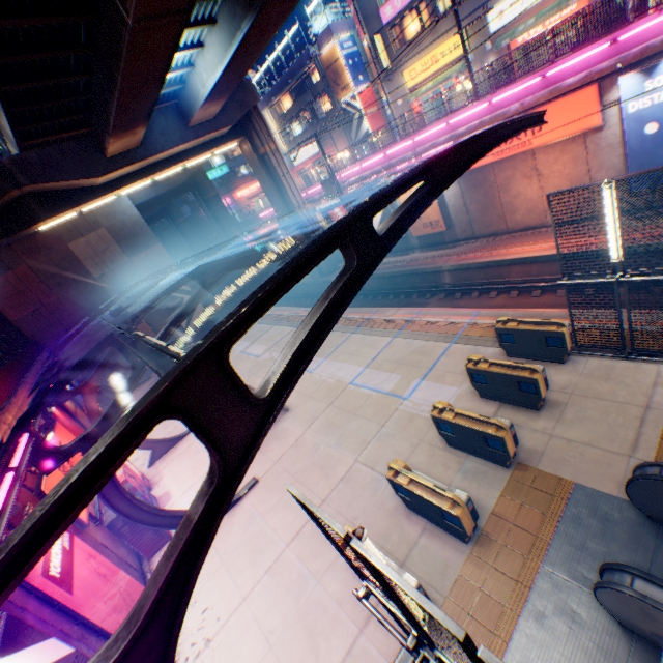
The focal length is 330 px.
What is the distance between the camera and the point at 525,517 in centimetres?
703

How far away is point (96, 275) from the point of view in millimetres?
27266

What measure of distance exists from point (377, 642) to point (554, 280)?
15803mm

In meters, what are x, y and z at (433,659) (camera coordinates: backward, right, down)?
(-3.95, 1.22, 3.90)

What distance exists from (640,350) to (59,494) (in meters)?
12.2

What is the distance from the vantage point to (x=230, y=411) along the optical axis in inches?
144

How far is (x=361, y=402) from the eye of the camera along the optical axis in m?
12.8

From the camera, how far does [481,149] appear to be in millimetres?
6328

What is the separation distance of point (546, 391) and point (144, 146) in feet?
78.8

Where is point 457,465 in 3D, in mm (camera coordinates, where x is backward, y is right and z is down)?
(-8734, 3316, 3535)

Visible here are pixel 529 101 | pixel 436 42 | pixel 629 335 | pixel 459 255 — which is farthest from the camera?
pixel 436 42

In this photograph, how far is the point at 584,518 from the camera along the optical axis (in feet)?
21.5

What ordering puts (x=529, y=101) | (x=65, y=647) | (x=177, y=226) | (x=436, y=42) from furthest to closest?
(x=177, y=226), (x=436, y=42), (x=529, y=101), (x=65, y=647)

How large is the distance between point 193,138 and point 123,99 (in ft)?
27.0

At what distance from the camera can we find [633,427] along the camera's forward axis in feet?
24.7

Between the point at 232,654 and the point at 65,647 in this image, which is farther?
the point at 232,654

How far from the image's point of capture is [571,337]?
968cm

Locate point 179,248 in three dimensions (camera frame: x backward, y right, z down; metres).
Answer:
(-60.09, -27.51, -15.12)

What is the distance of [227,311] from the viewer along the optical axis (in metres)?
36.8

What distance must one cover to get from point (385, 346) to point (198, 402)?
40.9 ft

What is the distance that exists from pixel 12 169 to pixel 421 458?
75.9 feet

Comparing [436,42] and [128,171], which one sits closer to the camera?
[128,171]

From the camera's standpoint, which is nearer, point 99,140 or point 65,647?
point 65,647
